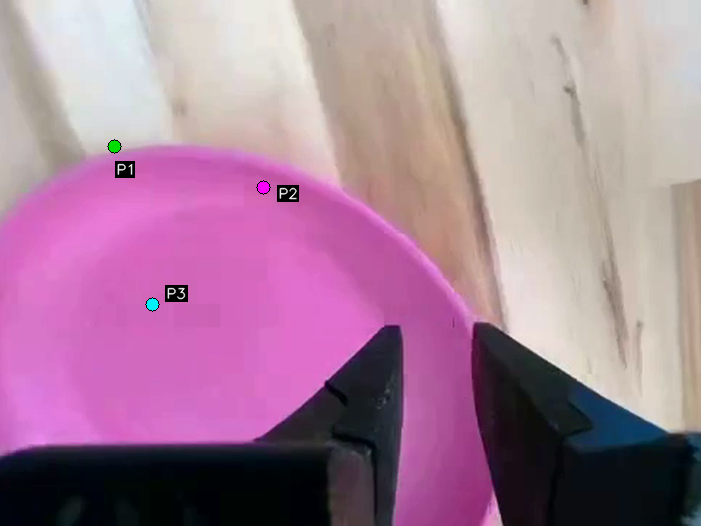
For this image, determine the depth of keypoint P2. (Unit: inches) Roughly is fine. Along the camera's viewing axis, keypoint P2 is 6 inches out.
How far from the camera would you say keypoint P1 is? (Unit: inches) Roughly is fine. The camera's distance to keypoint P1 comes out to 7 inches.
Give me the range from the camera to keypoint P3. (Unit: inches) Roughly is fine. In camera coordinates, keypoint P3 has a depth of 7 inches.
